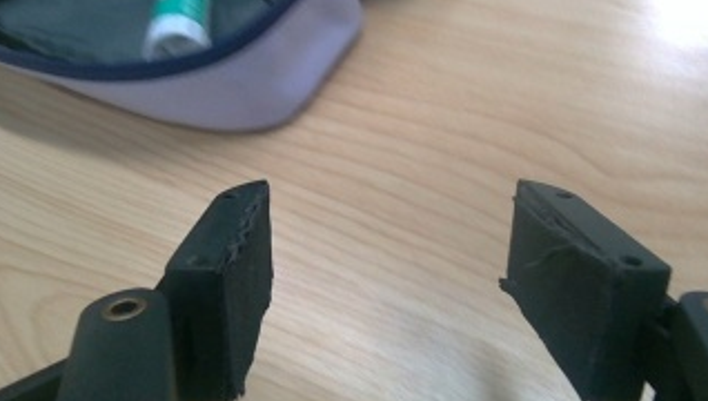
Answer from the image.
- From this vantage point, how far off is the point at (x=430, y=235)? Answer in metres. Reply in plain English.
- The distance between the lens and the point at (x=430, y=235) is 0.154 metres.
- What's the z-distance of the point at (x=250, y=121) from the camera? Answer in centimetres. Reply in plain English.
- In this image, the depth of the point at (x=250, y=121) is roughly 18.8 centimetres.
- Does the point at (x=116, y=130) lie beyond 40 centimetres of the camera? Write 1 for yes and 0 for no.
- 0
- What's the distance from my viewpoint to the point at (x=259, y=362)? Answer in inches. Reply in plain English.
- In this image, the depth of the point at (x=259, y=362) is roughly 5.3 inches.
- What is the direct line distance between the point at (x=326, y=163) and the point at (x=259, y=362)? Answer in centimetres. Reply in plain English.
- A straight line from the point at (x=326, y=163) to the point at (x=259, y=362) would be 7.5 centimetres long.
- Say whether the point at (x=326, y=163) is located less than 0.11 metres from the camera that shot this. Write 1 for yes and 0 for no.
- 0
